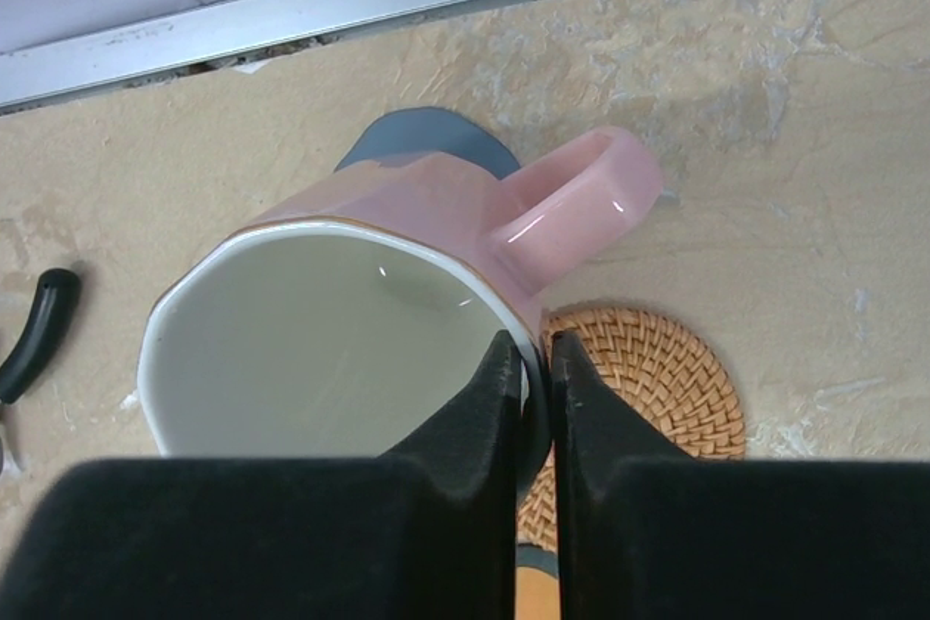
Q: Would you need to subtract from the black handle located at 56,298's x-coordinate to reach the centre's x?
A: no
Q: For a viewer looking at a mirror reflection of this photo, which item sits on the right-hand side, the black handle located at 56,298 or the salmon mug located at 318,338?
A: the black handle
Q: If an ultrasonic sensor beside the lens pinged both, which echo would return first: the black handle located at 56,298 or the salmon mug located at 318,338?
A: the salmon mug
